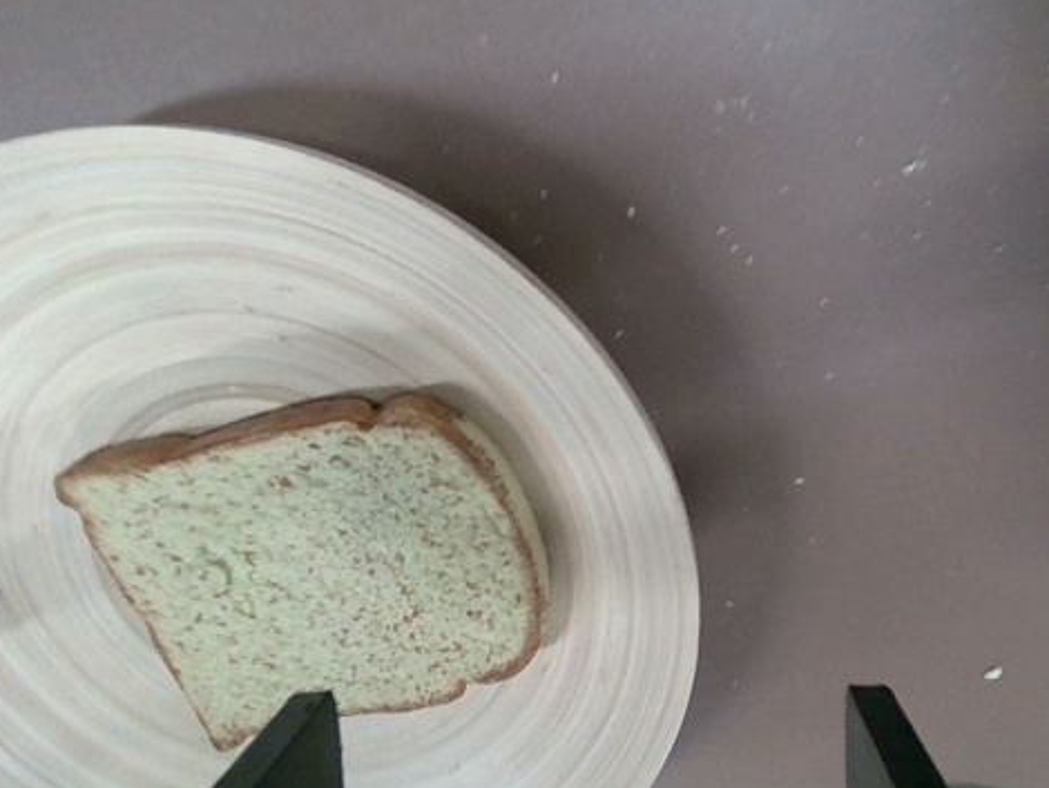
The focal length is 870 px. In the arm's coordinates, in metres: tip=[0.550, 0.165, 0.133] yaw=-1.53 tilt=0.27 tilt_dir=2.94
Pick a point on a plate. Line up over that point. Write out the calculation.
Plate: at (141, 280)
Spot straight below the gripper: (631, 469)
Offset right in the image ≈ -0.148 m
Offset up in the image ≈ 0.053 m
Image right, in the arm's axes = (cos(yaw), sin(yaw)) = (cos(-1.53), sin(-1.53)) = (0.041, -0.999)
Image up, in the arm's axes = (-sin(yaw), cos(yaw)) = (0.999, 0.041)
Move = offset right × image right + offset up × image up = -0.148 × (0.041, -0.999) + 0.053 × (0.999, 0.041) = (0.047, 0.150) m
New position = tip + move = (0.550, 0.165) + (0.047, 0.150) = (0.597, 0.315) m
Length of the move = √(0.047² + 0.150²) = 0.157 m
Already lined up (within 0.02 m)? 0.157 ≥ 0.02, so no
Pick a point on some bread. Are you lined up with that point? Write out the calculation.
Bread: at (344, 543)
Spot straight below the gripper: (631, 469)
Offset right in the image ≈ -0.093 m
Offset up in the image ≈ -0.031 m
Image right, in the arm's axes = (cos(yaw), sin(yaw)) = (cos(-1.53), sin(-1.53)) = (0.041, -0.999)
Image up, in the arm's axes = (-sin(yaw), cos(yaw)) = (0.999, 0.041)
Move = offset right × image right + offset up × image up = -0.093 × (0.041, -0.999) + (-0.031) × (0.999, 0.041) = (-0.035, 0.092) m
New position = tip + move = (0.550, 0.165) + (-0.035, 0.092) = (0.515, 0.257) m
Length of the move = √((-0.035)² + 0.092²) = 0.098 m
Lined up (within 0.02 m)? 0.098 ≥ 0.02, so no
